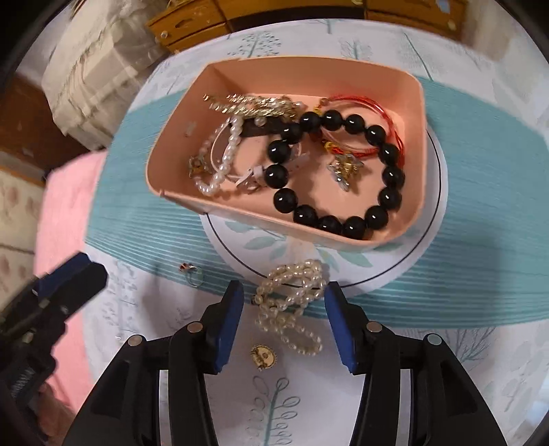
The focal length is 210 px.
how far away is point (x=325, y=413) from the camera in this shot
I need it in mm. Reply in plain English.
It's about 109 millimetres away.
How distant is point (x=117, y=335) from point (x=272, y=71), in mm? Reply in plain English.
~318 millimetres
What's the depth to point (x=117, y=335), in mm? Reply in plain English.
About 169 millimetres from the camera.
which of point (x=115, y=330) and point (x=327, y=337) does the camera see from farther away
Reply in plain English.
Point (x=115, y=330) is further.
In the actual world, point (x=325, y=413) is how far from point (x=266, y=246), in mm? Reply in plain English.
Looks like 133 millimetres.
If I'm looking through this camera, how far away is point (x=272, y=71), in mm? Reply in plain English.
Close to 137 millimetres.
